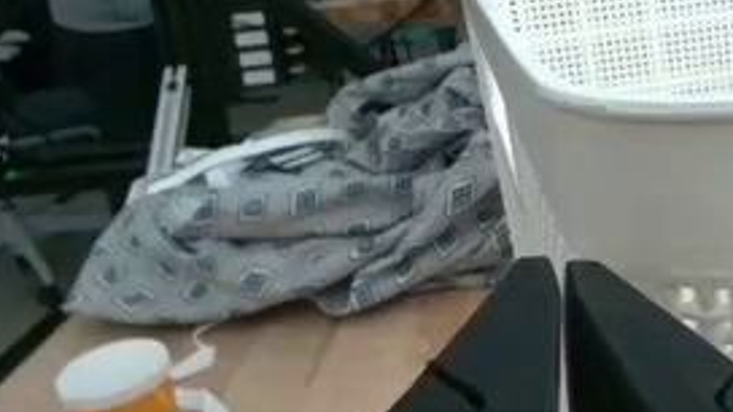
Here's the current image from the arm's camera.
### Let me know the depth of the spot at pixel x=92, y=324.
585 mm

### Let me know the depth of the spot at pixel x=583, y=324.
90 mm

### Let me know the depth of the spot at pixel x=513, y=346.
79 mm

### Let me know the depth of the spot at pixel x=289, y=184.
545 mm

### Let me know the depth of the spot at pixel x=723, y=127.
101 mm

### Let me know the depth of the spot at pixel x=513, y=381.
72 mm

